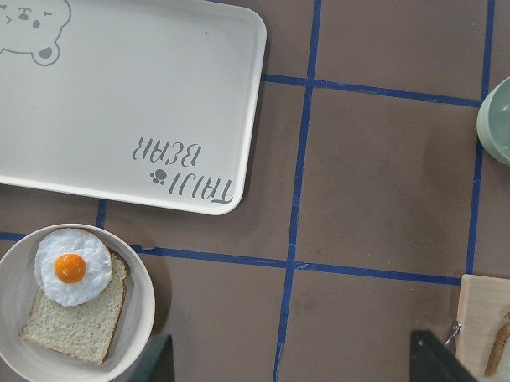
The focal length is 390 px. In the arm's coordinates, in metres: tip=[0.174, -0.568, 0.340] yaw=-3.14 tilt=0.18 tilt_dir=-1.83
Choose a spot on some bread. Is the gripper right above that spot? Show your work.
Bread: pixel (78, 331)
Spot straight below the gripper: (258, 267)
Offset right in the picture ≈ -0.218 m
Offset up in the picture ≈ -0.071 m
Picture right, in the arm's axes = (cos(yaw), sin(yaw)) = (cos(-3.14), sin(-3.14)) = (-1.000, -0.002)
Picture up, in the arm's axes = (-sin(yaw), cos(yaw)) = (0.002, -1.000)
Move = offset right × picture right + offset up × picture up = -0.218 × (-1.000, -0.002) + (-0.071) × (0.002, -1.000) = (0.218, 0.071) m
Goal = tip + move = (0.174, -0.568) + (0.218, 0.071) = (0.392, -0.497) m
Length of the move = √(0.218² + 0.071²) = 0.229 m
Lined up (within 0.02 m)? 0.229 ≥ 0.02, so no
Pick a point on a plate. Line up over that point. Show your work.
Plate: pixel (49, 369)
Spot straight below the gripper: (258, 267)
Offset right in the picture ≈ -0.257 m
Offset up in the picture ≈ -0.117 m
Picture right, in the arm's axes = (cos(yaw), sin(yaw)) = (cos(-3.14), sin(-3.14)) = (-1.000, -0.002)
Picture up, in the arm's axes = (-sin(yaw), cos(yaw)) = (0.002, -1.000)
Move = offset right × picture right + offset up × picture up = -0.257 × (-1.000, -0.002) + (-0.117) × (0.002, -1.000) = (0.257, 0.118) m
Goal = tip + move = (0.174, -0.568) + (0.257, 0.118) = (0.431, -0.450) m
Length of the move = √(0.257² + 0.118²) = 0.283 m
Lined up before the move (within 0.02 m)? 0.283 ≥ 0.02, so no
